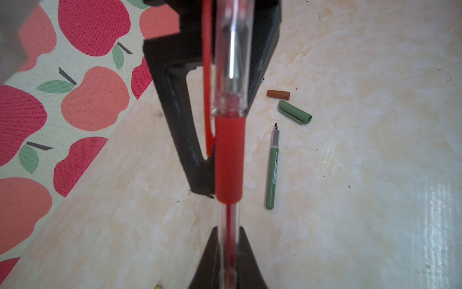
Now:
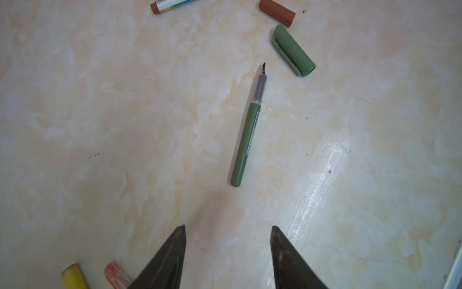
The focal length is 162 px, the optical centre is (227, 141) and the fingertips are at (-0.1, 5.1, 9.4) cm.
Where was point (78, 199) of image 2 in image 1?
[165, 234]
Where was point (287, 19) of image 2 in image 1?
[286, 96]
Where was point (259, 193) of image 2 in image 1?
[290, 214]
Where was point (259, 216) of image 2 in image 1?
[294, 234]
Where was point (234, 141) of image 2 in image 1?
[265, 177]
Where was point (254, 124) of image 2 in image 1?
[275, 161]
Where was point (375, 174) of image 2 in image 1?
[396, 181]
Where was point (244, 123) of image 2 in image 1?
[269, 162]
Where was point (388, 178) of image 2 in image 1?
[412, 183]
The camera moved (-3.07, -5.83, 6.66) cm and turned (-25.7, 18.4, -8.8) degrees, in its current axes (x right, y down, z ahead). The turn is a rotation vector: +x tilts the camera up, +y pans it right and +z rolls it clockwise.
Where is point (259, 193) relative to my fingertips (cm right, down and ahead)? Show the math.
In image 1: (290, 214)
Lens distortion: small
With the camera's turn undone = (290, 214) rotated by (25.7, -18.4, 8.8) degrees = (227, 139)
Shift in y = 139 - 193 = -54 px
Pixels from centre = 139 - 141 = -2 px
Depth = (focal length * move down - pixels from centre * move ahead) / shift = (162 * (-5.83) - (-2) * 6.66) / (-54) = (-944.46 - (-13.32)) / (-54) = -931.14 / (-54) = 17.2 cm
Right of the camera ~ 3.3 cm
Down from the camera ~ 5.2 cm
Offset = (right, down, depth) - fingertips = (3.3, 5.2, 17.2) - (-0.1, 5.1, 9.4) = (3.4, 0.1, 7.8) cm
Is that point where the fingertips would close? no
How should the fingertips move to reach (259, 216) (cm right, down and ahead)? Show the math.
In image 1: (294, 234)
Lens distortion: small
With the camera's turn undone = (294, 234) rotated by (25.7, -18.4, 8.8) degrees = (226, 153)
Shift in y = 153 - 216 = -63 px
Pixels from centre = 153 - 141 = 12 px
Depth = (focal length * move down - pixels from centre * move ahead) / shift = (162 * (-5.83) - 12 * 6.66) / (-63) = (-944.46 - 79.92) / (-63) = -1024.38 / (-63) = 16.3 cm
Right of the camera ~ 3.2 cm
Down from the camera ~ 7.1 cm
Offset = (right, down, depth) - fingertips = (3.2, 7.1, 16.3) - (-0.1, 5.1, 9.4) = (3.3, 2.0, 6.9) cm
Is that point where the fingertips would close? no
